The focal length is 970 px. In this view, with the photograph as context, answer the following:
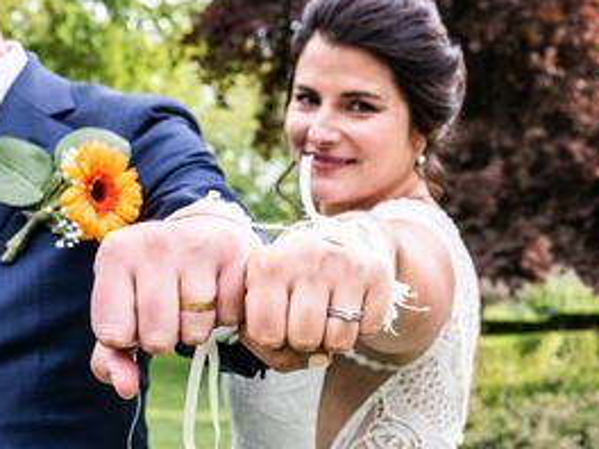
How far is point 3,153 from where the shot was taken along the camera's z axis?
153 centimetres

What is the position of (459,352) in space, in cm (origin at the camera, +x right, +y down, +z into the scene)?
(33, 26, 197)

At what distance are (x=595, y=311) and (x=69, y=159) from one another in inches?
901

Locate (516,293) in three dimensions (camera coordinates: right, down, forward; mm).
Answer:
(3192, 1022, 14115)

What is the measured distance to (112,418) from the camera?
156cm

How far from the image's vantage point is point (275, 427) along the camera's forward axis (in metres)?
1.98

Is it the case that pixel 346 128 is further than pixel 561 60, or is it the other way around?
pixel 561 60

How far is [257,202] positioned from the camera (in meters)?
27.3

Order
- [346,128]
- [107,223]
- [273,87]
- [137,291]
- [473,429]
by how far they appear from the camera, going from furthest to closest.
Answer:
1. [273,87]
2. [473,429]
3. [346,128]
4. [107,223]
5. [137,291]

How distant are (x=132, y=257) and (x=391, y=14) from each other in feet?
4.28

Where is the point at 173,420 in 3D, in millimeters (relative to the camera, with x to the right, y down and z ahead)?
(-1520, 2378, 11637)

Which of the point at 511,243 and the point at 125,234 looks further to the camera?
the point at 511,243

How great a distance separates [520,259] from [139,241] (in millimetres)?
12712

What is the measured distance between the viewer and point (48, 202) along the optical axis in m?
1.51

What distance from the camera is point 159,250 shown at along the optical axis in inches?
38.7

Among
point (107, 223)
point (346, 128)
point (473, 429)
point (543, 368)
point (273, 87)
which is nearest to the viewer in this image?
point (107, 223)

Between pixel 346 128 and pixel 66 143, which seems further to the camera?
pixel 346 128

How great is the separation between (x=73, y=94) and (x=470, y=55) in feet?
40.6

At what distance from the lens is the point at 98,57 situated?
1502cm

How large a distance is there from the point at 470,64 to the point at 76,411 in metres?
12.8

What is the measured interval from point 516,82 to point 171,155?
1283 cm

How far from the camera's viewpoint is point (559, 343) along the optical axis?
1439 centimetres

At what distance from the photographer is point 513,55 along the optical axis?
13467mm
